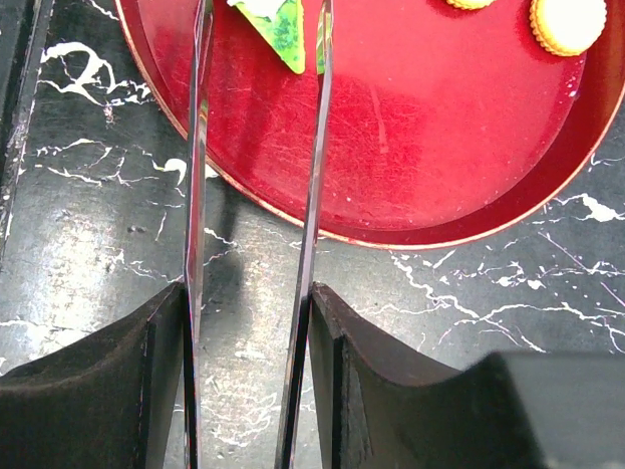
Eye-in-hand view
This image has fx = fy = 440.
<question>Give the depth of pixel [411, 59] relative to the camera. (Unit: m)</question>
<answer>approximately 0.260 m</answer>
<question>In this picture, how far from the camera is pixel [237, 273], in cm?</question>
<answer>approximately 23.2 cm</answer>
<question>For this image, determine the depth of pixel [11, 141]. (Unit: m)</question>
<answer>approximately 0.201 m</answer>
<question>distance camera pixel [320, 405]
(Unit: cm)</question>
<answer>approximately 11.4 cm</answer>
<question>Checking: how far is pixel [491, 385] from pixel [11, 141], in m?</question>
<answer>approximately 0.239 m</answer>
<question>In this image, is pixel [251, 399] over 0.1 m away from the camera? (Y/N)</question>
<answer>Y</answer>
